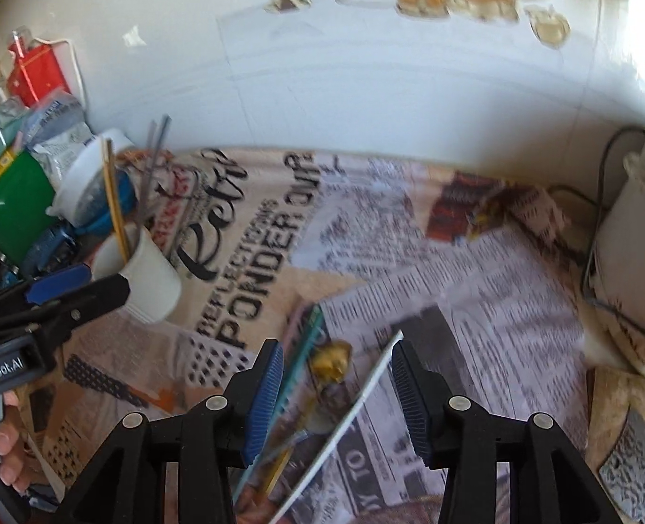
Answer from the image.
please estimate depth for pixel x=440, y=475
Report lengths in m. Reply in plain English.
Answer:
Somewhere near 0.181 m.
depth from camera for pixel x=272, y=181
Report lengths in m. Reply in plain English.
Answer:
Approximately 0.433 m.
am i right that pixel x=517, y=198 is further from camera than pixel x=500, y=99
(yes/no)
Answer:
yes
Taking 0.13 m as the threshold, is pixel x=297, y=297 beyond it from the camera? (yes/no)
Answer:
yes
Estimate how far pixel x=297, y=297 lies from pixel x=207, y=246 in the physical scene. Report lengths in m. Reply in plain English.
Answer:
roughly 0.158 m
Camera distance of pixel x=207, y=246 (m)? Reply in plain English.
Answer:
Depth: 0.375 m.
